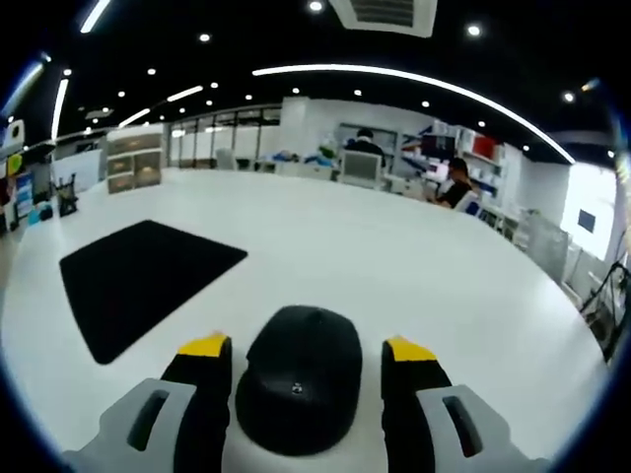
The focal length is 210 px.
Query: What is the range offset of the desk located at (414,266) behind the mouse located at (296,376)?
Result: Around 18.0 centimetres.
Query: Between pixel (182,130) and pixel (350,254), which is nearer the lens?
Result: Pixel (350,254).
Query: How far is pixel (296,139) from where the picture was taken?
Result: Around 483.2 centimetres.
